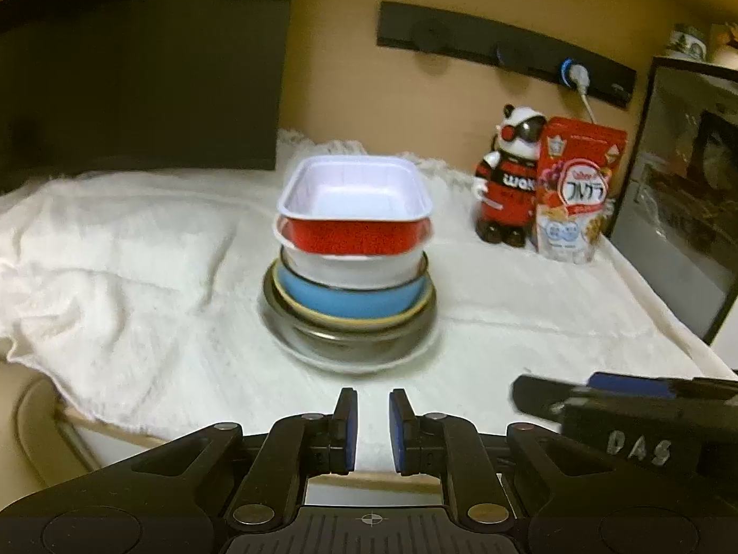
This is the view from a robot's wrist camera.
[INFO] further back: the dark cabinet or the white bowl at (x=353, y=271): The dark cabinet
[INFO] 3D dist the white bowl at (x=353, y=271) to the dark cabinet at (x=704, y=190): 0.53m
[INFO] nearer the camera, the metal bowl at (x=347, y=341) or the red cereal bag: The metal bowl
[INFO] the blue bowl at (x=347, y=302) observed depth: 0.33m
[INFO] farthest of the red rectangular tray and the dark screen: The dark screen
